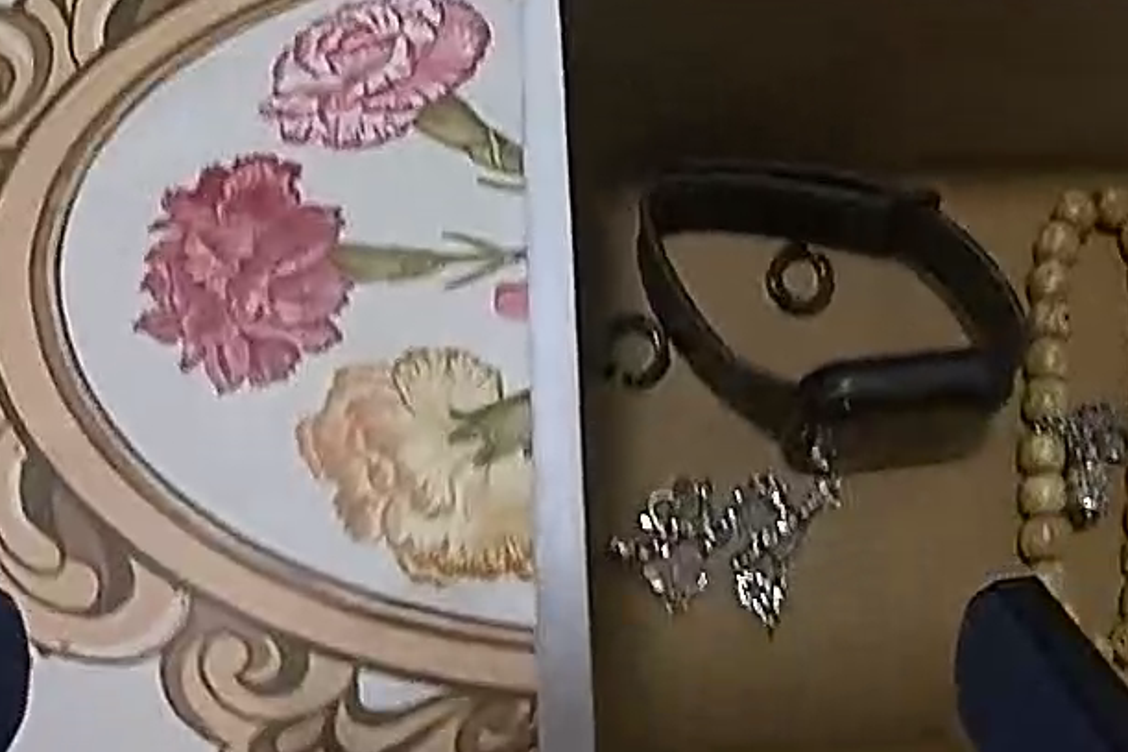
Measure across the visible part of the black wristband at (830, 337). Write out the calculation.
Physical span ≈ 5.4 cm
Endpoints: (830, 172), (830, 464)
Span in pixels = 464 − 172 = 292 px
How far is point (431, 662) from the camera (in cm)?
19.5
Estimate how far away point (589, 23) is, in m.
0.173
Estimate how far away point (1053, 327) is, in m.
0.204
